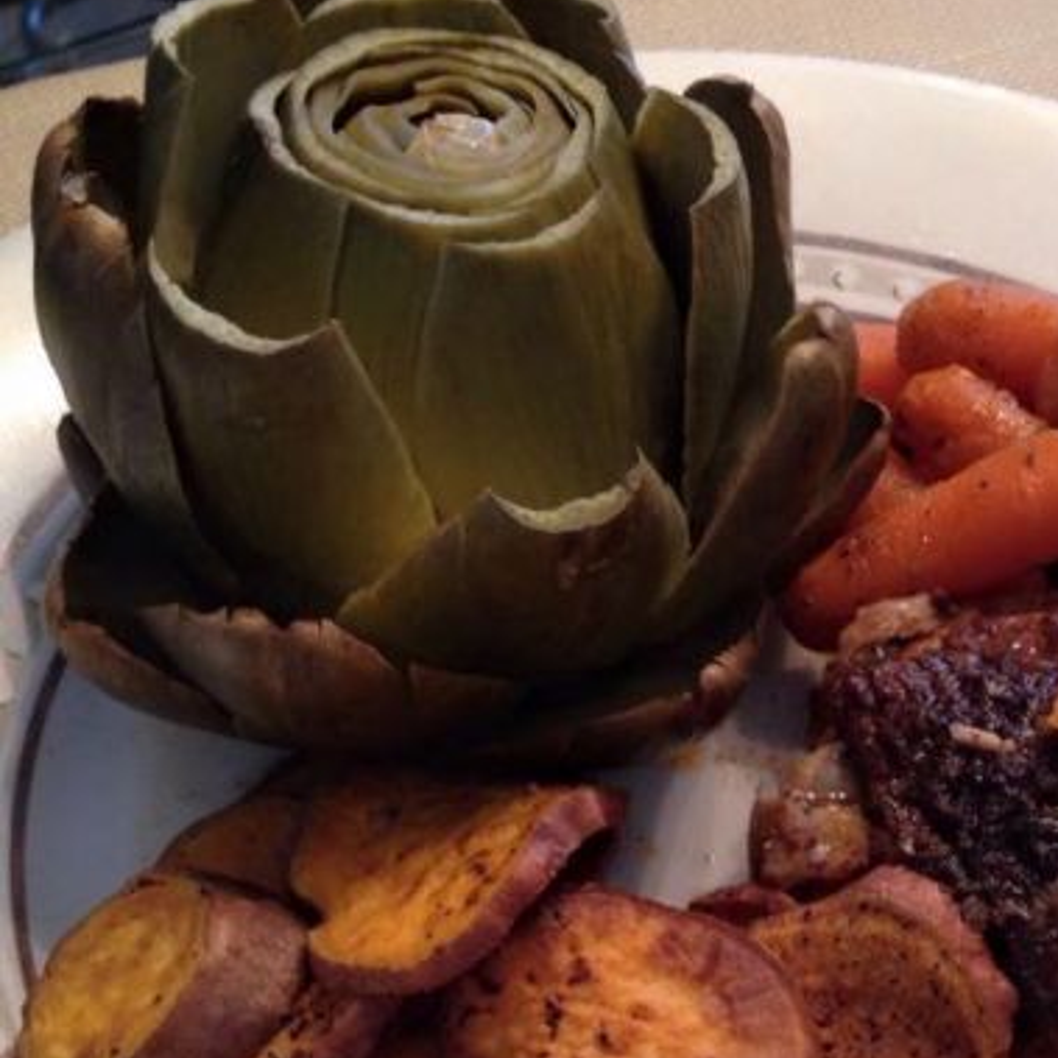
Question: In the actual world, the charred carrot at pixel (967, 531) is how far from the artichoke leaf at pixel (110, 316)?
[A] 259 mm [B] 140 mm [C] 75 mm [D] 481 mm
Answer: [B] 140 mm

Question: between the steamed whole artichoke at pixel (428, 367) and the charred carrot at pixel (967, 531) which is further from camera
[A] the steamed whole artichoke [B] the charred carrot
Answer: [B] the charred carrot

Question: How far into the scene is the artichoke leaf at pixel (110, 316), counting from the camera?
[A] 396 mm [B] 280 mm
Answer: [A] 396 mm

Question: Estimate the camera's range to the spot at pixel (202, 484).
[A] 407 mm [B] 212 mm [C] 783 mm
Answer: [A] 407 mm

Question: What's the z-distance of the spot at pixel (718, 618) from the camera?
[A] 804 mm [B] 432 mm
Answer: [B] 432 mm

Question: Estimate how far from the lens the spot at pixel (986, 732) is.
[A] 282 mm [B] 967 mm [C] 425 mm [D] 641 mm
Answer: [C] 425 mm

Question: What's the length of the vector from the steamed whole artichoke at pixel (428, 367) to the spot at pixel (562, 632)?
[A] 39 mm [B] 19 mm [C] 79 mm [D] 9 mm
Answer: [A] 39 mm

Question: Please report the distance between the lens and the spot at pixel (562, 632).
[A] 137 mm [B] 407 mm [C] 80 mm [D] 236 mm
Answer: [B] 407 mm

